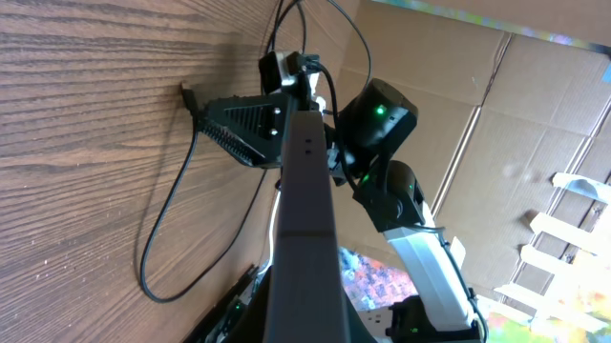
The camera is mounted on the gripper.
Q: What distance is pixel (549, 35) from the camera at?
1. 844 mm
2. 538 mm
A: 1.
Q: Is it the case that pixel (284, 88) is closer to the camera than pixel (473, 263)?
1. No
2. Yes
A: 2.
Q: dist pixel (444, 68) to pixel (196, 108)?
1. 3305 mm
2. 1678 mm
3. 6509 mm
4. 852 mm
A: 4.
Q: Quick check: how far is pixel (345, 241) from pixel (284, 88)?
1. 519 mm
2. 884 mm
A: 2.
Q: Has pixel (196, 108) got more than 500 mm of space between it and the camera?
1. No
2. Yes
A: 1.
